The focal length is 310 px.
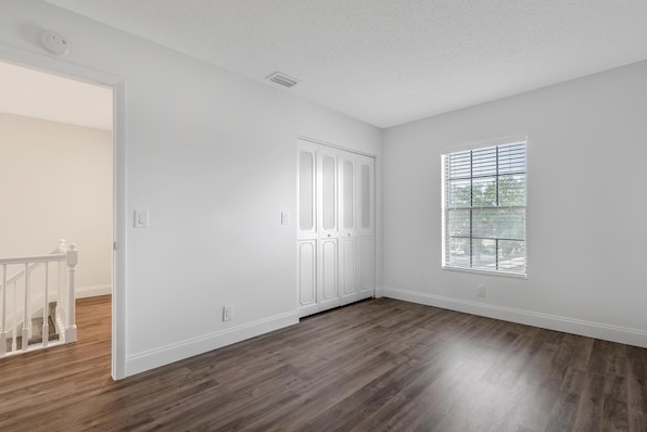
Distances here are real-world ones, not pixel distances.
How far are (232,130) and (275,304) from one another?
6.28ft

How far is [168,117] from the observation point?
2.68 m

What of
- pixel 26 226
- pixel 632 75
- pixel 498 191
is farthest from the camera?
pixel 26 226

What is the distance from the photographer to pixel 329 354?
2.82 meters

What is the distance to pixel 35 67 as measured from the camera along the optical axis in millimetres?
2126

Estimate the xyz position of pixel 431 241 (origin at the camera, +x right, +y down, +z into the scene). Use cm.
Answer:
(154, 37, 441)

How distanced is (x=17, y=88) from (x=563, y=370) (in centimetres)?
622

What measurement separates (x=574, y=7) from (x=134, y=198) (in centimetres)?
354

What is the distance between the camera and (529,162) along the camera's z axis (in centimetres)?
358

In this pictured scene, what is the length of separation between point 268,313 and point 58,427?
186cm

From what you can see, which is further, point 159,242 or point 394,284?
point 394,284

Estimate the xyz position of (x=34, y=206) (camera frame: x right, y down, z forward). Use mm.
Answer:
(-4345, -137, 4675)

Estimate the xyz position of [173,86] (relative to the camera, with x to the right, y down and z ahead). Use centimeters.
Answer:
(-131, -113, 272)

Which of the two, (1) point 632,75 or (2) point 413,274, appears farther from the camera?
(2) point 413,274

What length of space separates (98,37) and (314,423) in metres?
3.09

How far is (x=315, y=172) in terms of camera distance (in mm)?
4064

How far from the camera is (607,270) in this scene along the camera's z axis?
3091mm

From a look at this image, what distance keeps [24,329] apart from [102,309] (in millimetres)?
1459

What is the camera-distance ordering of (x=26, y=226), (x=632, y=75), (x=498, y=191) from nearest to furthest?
(x=632, y=75), (x=498, y=191), (x=26, y=226)

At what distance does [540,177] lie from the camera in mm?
3504

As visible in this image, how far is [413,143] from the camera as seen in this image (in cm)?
465

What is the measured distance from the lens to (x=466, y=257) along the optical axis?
414cm

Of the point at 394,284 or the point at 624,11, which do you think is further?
the point at 394,284
